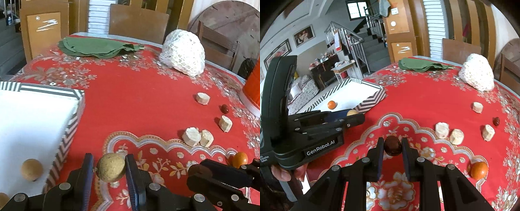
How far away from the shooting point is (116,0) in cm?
86.7

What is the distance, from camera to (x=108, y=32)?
3.262ft

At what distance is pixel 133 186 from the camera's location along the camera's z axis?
0.079 meters

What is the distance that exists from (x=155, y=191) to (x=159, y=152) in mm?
144

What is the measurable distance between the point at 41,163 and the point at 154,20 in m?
1.025

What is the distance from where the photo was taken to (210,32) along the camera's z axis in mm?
863

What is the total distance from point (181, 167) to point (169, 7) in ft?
3.878

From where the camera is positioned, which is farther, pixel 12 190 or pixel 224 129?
pixel 224 129

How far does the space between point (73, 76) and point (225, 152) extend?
35.3 cm

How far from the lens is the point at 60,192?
6.3 cm

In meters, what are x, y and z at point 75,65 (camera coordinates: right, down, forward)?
(-0.137, -0.106, 0.355)

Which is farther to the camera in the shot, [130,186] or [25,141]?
[25,141]

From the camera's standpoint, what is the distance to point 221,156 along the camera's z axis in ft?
0.751

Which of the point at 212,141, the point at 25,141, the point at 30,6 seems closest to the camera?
the point at 25,141

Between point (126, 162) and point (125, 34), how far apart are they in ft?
3.327

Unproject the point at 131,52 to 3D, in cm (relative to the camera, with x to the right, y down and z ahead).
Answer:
(0.8, -18.0, 48.2)

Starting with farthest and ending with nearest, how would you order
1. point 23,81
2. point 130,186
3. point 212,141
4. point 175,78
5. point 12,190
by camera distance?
point 175,78 → point 23,81 → point 212,141 → point 12,190 → point 130,186

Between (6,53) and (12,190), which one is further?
(6,53)

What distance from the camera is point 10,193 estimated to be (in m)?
0.112

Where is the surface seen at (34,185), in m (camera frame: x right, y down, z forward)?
(-0.111, 0.093, 0.131)

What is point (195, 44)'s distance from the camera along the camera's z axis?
40.7 cm

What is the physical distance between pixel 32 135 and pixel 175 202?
20.4cm

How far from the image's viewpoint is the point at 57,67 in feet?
1.103
